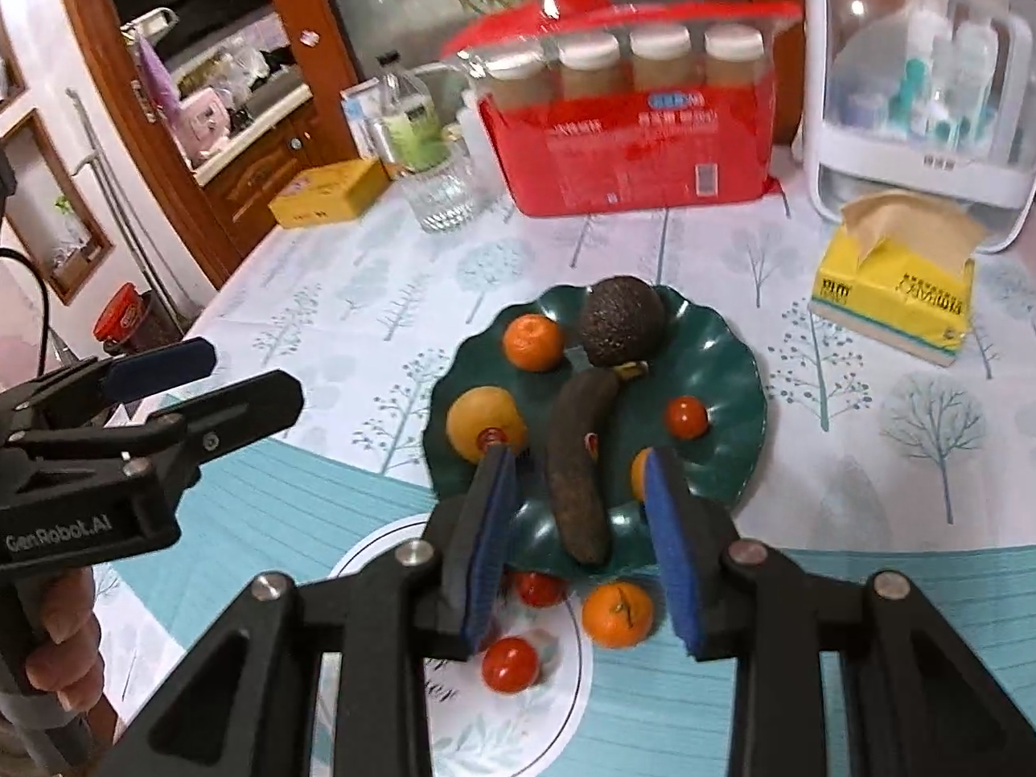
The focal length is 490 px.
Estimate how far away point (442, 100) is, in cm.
60.8
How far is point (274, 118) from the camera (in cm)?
133.5
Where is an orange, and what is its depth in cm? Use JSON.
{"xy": [618, 610], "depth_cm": 23.2}
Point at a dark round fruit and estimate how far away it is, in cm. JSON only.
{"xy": [622, 316], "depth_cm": 35.0}
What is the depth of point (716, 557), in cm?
7.6
